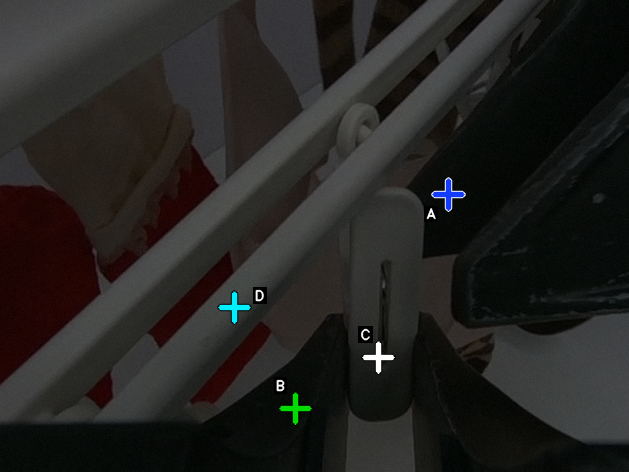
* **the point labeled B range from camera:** 8.4 cm
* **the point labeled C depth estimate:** 10.9 cm
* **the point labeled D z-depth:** 8.6 cm
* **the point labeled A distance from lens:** 12.3 cm
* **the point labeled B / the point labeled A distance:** 6.2 cm
